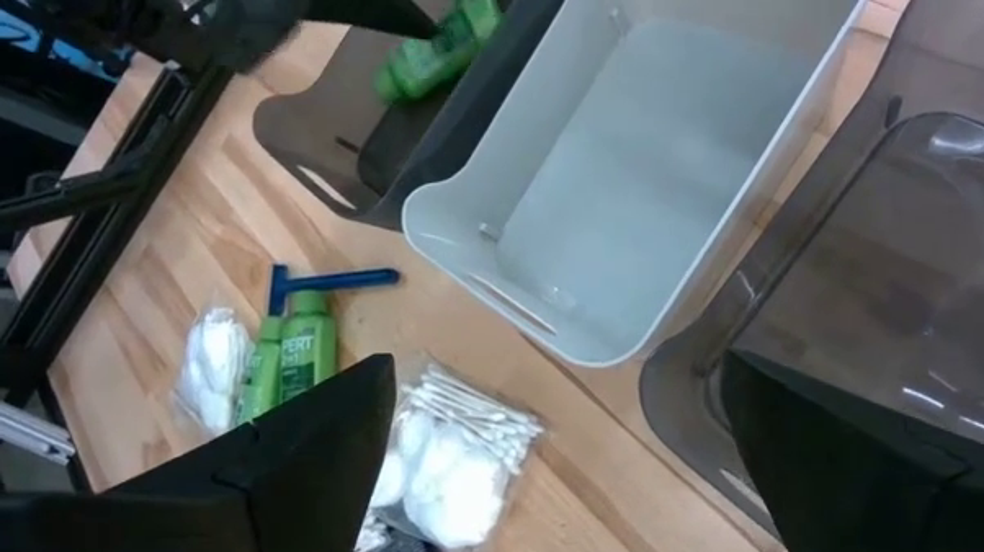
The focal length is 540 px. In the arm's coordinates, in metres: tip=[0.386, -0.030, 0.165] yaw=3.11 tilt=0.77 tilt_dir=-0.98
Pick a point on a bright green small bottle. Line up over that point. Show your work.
Bright green small bottle: pixel (311, 340)
Where the gripper would land: (720, 406)
Gap right in the image ≈ -0.248 m
Gap up in the image ≈ 0.044 m
Image right, in the arm's axes = (cos(yaw), sin(yaw)) = (cos(3.11), sin(3.11)) = (-1.000, 0.032)
Image up, in the arm's axes = (-sin(yaw), cos(yaw)) = (-0.032, -1.000)
Move = gap right * image right + gap up * image up = -0.248 * (-1.000, 0.032) + 0.044 * (-0.032, -1.000) = (0.247, -0.052) m
Goal = tip + move = (0.386, -0.030) + (0.247, -0.052) = (0.633, -0.082) m
Distance to move = sqrt(0.247^2 + (-0.052)^2) = 0.252 m
Lined up already (within 0.02 m)? 0.252 >= 0.02, so no
